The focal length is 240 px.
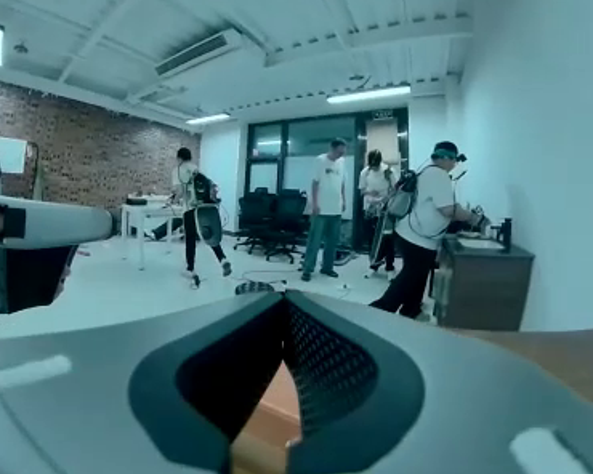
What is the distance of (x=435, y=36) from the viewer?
67.19 inches

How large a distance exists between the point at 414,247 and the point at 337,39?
237.9 centimetres

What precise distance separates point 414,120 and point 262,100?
278.0cm

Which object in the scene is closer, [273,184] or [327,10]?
[327,10]

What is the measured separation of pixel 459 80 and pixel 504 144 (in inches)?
79.72

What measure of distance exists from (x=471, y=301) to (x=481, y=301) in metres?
0.058

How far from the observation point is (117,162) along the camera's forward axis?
12.894 feet

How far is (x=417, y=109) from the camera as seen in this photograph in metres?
3.263

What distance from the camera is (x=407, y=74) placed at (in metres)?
2.840

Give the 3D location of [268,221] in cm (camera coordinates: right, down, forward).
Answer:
(-47.5, -25.0, 410.6)

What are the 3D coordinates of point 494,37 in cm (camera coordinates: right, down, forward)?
(156.6, -140.4, 114.0)

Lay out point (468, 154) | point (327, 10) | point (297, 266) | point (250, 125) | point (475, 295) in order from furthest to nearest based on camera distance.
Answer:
1. point (250, 125)
2. point (297, 266)
3. point (468, 154)
4. point (327, 10)
5. point (475, 295)

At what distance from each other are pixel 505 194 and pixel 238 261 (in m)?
3.154

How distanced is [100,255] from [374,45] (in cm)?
447.8

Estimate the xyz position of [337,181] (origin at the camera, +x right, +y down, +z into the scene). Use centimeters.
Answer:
(47.5, -62.4, 271.0)

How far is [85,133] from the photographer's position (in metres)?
3.245

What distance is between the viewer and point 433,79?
288.2cm

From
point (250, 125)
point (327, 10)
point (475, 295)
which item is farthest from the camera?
point (250, 125)

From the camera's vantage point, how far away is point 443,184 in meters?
1.585

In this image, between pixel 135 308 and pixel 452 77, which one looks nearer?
pixel 135 308

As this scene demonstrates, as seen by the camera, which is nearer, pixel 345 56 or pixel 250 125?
pixel 345 56

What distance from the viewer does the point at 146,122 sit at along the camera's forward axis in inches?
165.71

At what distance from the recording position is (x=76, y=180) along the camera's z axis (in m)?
3.326
